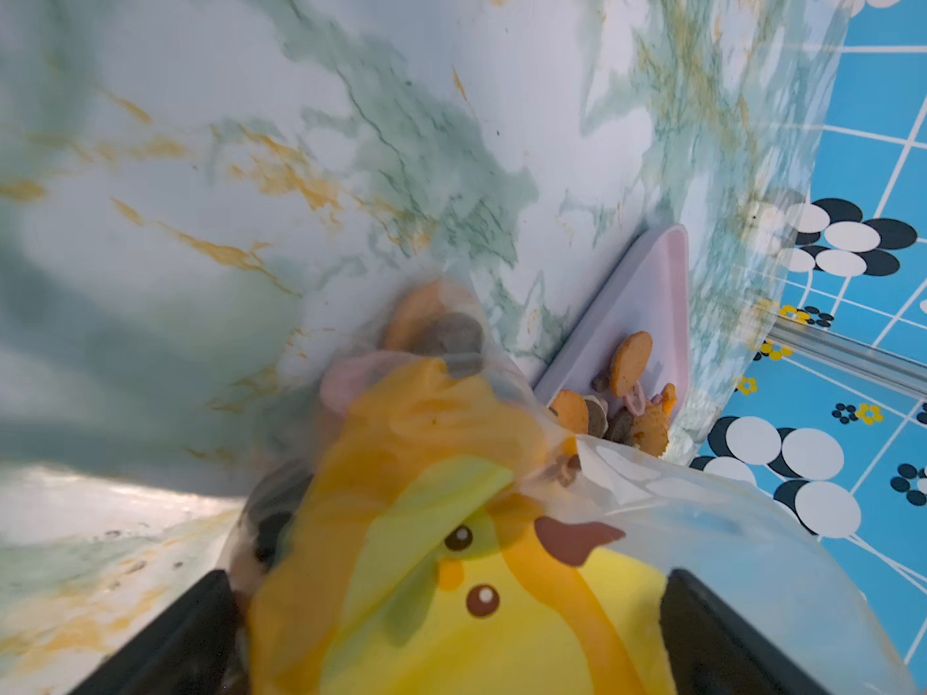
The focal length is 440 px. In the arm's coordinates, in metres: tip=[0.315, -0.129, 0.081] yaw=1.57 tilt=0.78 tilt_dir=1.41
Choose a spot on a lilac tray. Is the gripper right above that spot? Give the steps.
Lilac tray: pixel (642, 296)
Where the gripper would land: (287, 430)
Gap right in the image ≈ 0.237 m
Gap up in the image ≈ -0.039 m (as if seen from straight overhead; perspective puts the point's pixel above the landing spot)
Image right, in the arm's axes = (cos(yaw), sin(yaw)) = (cos(1.57), sin(1.57)) = (0.001, 1.000)
Image up, in the arm's axes = (-sin(yaw), cos(yaw)) = (-1.000, 0.001)
Move = gap right × image right + gap up × image up = 0.237 × (0.001, 1.000) + (-0.039) × (-1.000, 0.001) = (0.039, 0.237) m
Target = tip + move = (0.315, -0.129) + (0.039, 0.237) = (0.354, 0.108) m
Distance to move = √(0.039² + 0.237²) = 0.240 m
Lined up (within 0.02 m)? 0.240 ≥ 0.02, so no
